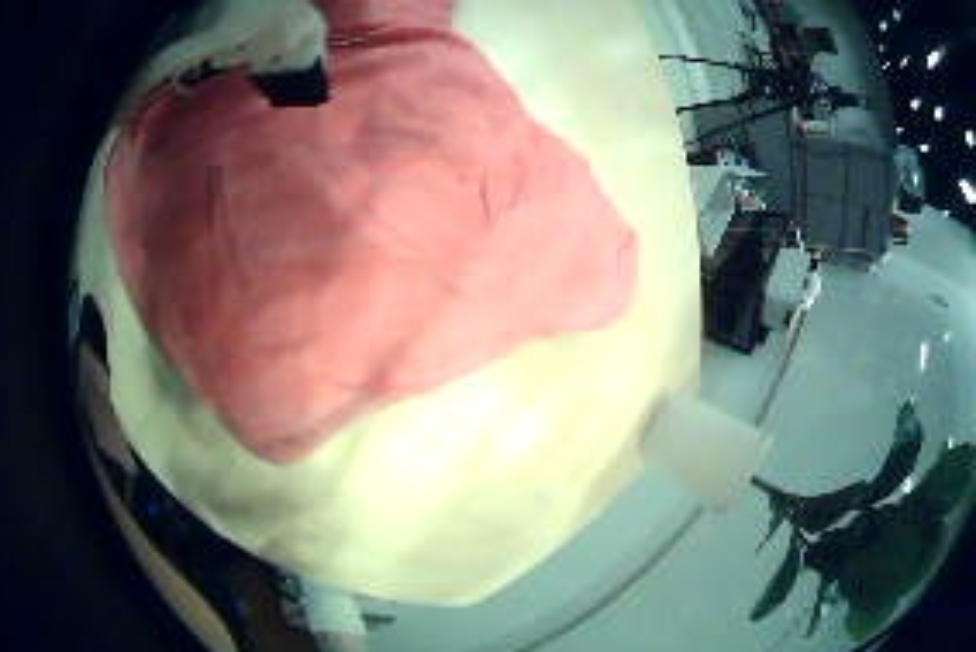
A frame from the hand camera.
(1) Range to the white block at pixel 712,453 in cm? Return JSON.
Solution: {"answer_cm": 34.4}
